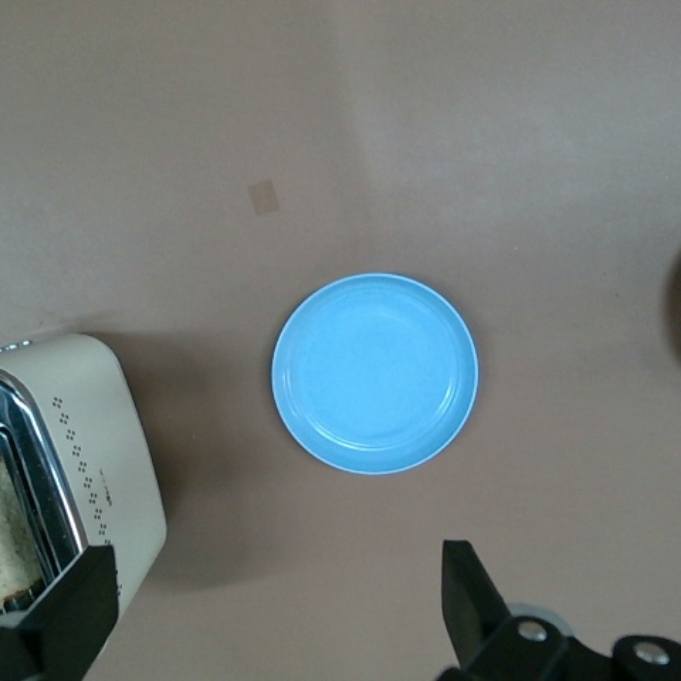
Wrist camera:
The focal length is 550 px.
Q1. Before grasping the blue plate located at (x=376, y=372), should you move the gripper right? True or false?
A1. true

Q2. Say the depth of the blue plate.
A2. approx. 54.8 cm

Q3. fingertips—the toaster distance?
A3. approx. 34.9 cm

